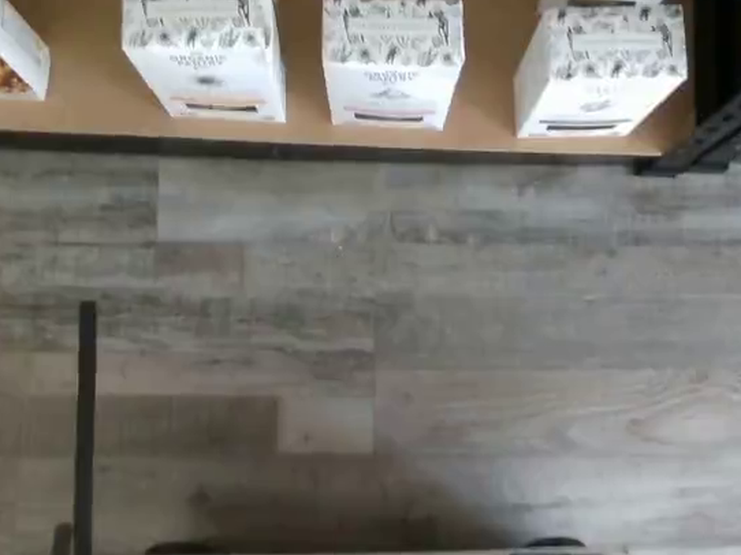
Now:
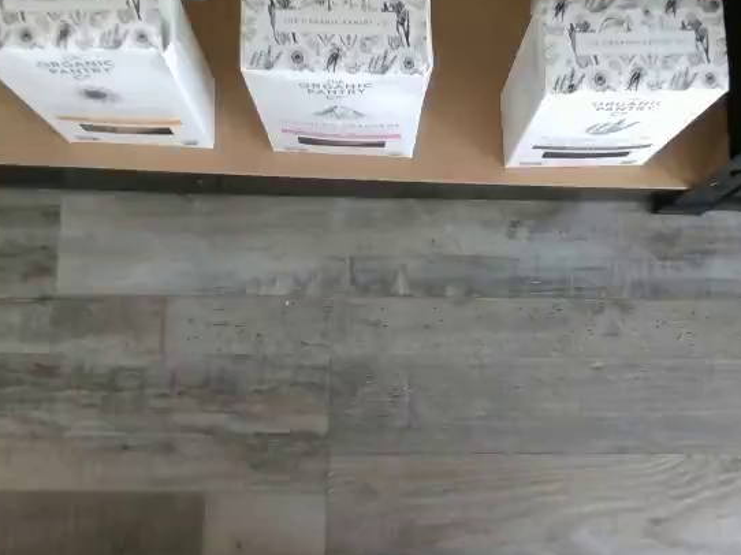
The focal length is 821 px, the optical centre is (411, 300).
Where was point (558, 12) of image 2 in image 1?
[560, 19]
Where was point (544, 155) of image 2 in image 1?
[548, 127]
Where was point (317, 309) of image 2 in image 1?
[365, 253]
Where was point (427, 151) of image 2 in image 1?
[454, 124]
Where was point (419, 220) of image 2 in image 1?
[446, 182]
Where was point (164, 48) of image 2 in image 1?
[266, 46]
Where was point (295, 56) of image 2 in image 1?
[363, 53]
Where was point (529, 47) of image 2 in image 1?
[537, 44]
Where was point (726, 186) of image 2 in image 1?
[691, 153]
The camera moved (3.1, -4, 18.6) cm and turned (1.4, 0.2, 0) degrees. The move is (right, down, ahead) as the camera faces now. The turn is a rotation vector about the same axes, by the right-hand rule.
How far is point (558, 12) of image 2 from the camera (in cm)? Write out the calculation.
In image 1: (560, 19)
Lens distortion: small
Without the rotation = (560, 19) rotated by (-1.4, -0.2, 0) degrees = (556, 41)
Disparity in y = 41 - 12 = 29 px
Pixels from centre = 41 - 300 = -259 px
Depth = (focal length × move down - pixels from centre × move ahead) / disparity = (821 × (-4) - (-259) × 18.6) / 29 = (-3284 - (-4817.4)) / 29 = 1533.4 / 29 = 52.9 cm
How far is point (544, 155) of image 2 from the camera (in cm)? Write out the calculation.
In image 1: (548, 127)
Lens distortion: small
Without the rotation = (548, 127) rotated by (-1.4, -0.2, 0) degrees = (544, 148)
Disparity in y = 148 - 155 = -7 px, too small to triangulate
Estimated depth ≈ 67.5 cm
